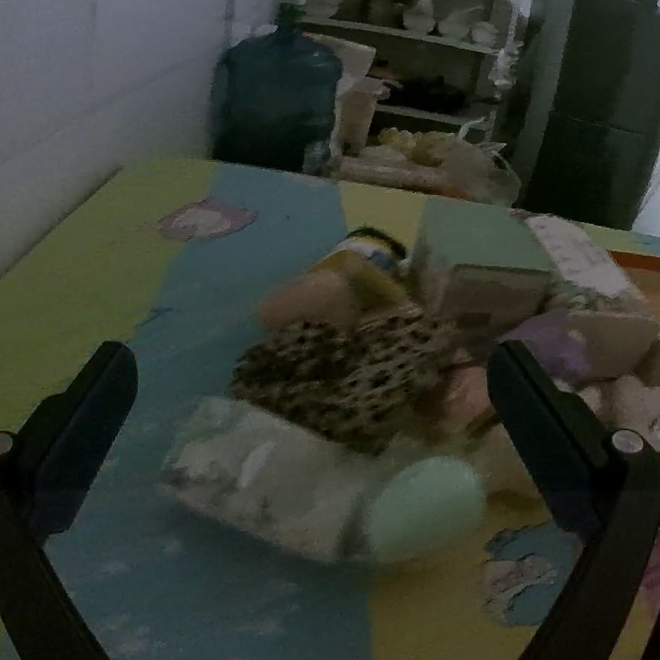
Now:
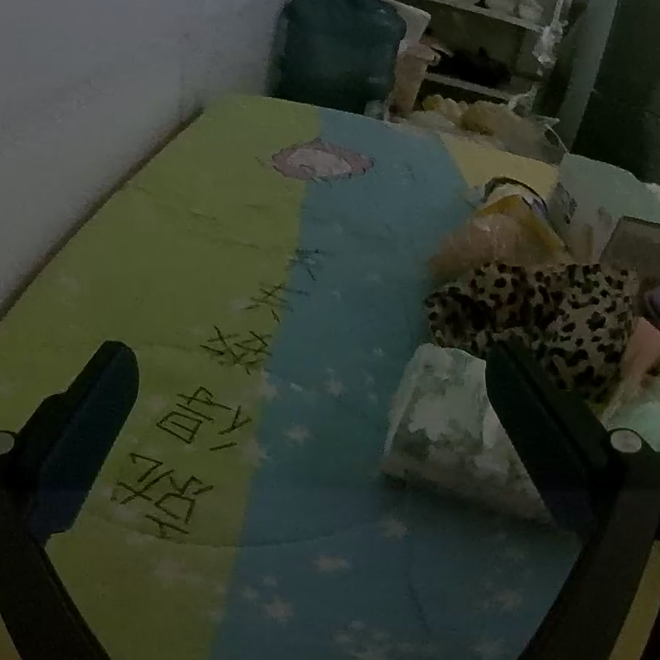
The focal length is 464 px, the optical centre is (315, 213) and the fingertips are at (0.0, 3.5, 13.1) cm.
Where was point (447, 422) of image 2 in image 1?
[207, 463]
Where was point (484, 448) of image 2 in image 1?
[239, 487]
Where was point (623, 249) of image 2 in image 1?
[464, 296]
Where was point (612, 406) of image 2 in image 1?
[387, 461]
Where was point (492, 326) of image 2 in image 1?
[294, 379]
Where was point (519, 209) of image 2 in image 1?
[353, 263]
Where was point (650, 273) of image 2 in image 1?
[508, 315]
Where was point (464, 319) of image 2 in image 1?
[275, 372]
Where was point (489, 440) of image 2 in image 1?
[246, 479]
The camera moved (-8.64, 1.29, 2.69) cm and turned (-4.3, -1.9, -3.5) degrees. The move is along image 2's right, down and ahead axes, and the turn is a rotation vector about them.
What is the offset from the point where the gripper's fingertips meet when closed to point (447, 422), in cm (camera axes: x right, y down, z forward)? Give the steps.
Same point in image 1: (207, 463)
Lens distortion: too large to triangulate
Depth: about 14.0 cm
Right of the camera: about 4.4 cm
Down from the camera: about 7.0 cm
Offset = (right, down, depth) - fingertips = (4.4, 7.0, 14.0) - (0.0, 3.5, 13.1) = (4.4, 3.5, 0.9) cm
Between the fingers? no
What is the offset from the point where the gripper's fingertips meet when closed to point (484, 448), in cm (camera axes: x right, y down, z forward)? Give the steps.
Same point in image 1: (239, 487)
Lens distortion: too large to triangulate
Depth: about 13.2 cm
Right of the camera: about 5.6 cm
Down from the camera: about 7.8 cm
Offset = (right, down, depth) - fingertips = (5.6, 7.8, 13.2) - (0.0, 3.5, 13.1) = (5.6, 4.3, 0.1) cm
Between the fingers? no
